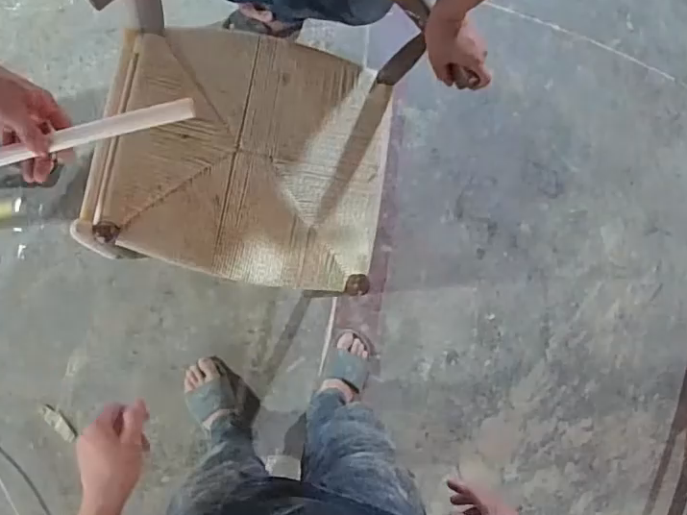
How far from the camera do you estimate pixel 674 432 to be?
1807mm

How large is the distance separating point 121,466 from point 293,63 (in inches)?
29.73

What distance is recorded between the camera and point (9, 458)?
1.279m

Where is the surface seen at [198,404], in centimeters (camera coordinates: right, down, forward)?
(-34.1, 35.6, 135.4)

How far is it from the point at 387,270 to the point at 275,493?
980 millimetres

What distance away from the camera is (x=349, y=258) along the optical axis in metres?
1.001

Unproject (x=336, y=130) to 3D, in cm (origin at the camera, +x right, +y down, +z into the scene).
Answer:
(-0.7, -22.3, 102.9)

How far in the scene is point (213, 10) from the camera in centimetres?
140.1

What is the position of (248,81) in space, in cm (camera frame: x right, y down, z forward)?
(-15.7, -31.1, 100.1)

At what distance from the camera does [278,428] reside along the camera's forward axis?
1.445 meters

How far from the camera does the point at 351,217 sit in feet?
3.297

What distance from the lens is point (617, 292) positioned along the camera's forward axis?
1.737m

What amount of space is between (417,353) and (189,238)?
2.645 ft

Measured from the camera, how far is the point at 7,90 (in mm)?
544

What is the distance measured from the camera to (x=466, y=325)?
1587mm
